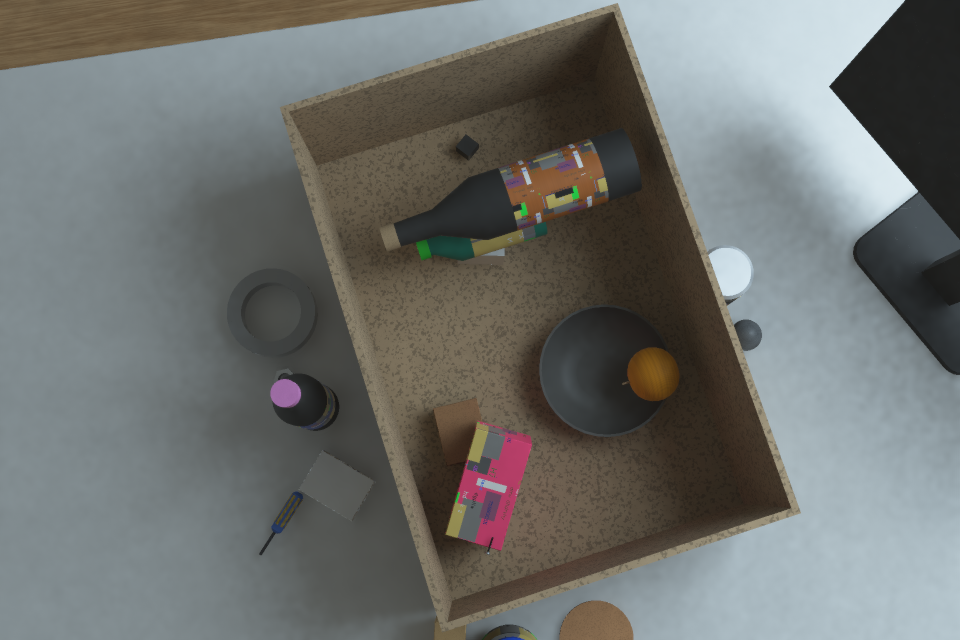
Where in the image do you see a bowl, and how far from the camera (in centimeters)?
(598, 370), 142.2 centimeters

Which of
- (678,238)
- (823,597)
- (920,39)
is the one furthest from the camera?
(823,597)

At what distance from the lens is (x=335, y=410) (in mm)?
1390

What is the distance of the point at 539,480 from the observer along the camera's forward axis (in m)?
1.407

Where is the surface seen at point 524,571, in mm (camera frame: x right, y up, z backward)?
(55, -313, -1391)

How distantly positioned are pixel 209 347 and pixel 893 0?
1.017 meters

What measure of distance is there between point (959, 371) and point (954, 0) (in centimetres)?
53.4

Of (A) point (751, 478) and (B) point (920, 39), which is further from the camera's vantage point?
(A) point (751, 478)

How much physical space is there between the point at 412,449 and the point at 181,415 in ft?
0.976

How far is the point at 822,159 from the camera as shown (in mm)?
1469

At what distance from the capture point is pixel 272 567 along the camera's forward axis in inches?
54.89

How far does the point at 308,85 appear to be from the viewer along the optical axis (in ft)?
4.867

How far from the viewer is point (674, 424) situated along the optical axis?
1.417 metres

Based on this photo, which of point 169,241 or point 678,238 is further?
point 169,241

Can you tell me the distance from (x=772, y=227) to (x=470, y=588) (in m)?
0.604

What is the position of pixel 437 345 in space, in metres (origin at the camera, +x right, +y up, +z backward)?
(-0.054, -0.033, -1.431)

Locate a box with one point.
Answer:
[489,485]

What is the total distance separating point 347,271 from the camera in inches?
55.07

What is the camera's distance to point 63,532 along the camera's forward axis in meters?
1.400
